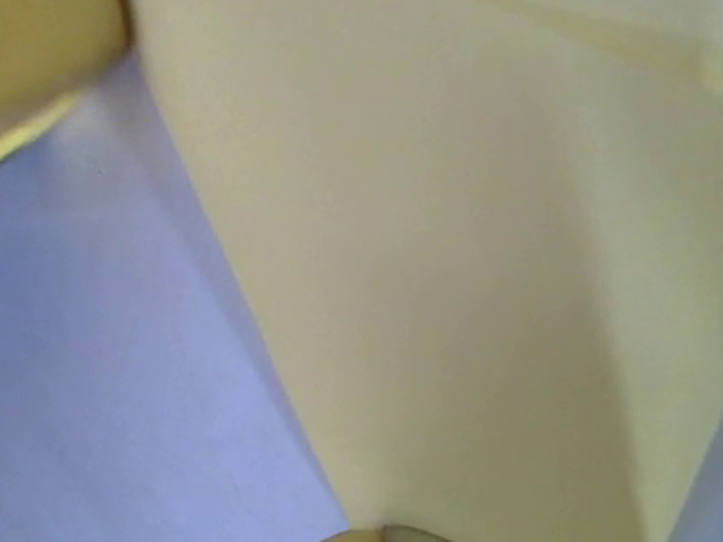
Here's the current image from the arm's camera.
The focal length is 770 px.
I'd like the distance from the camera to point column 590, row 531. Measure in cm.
Roughly 7.1 centimetres.
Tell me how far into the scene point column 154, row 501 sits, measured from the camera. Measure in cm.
Roughly 13.9 centimetres.
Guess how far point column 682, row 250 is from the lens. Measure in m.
Roughly 0.057 metres.
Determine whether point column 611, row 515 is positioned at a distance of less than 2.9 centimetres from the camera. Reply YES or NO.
NO.
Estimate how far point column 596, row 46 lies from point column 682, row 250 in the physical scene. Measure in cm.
Roughly 1.7 centimetres.
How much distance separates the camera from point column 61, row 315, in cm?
Roughly 14.3 centimetres.
